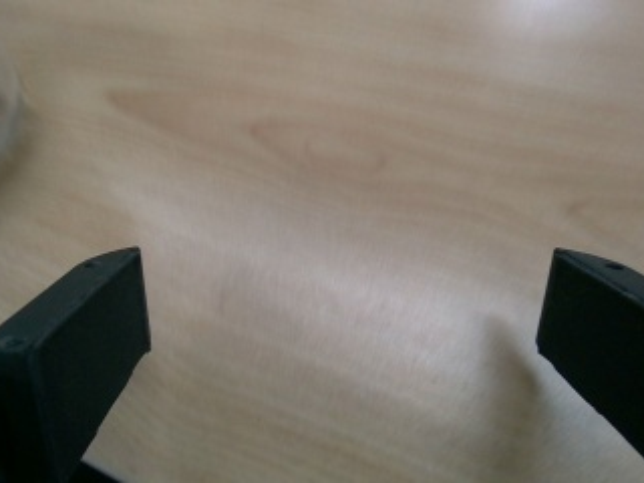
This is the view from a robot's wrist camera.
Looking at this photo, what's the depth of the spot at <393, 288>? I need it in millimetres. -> 116 mm
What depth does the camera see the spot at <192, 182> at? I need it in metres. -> 0.135 m
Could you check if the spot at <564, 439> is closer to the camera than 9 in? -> Yes
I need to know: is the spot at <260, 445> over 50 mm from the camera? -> Yes
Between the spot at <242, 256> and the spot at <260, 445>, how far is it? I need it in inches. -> 1.9 in
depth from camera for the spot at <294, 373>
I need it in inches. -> 4.2 in
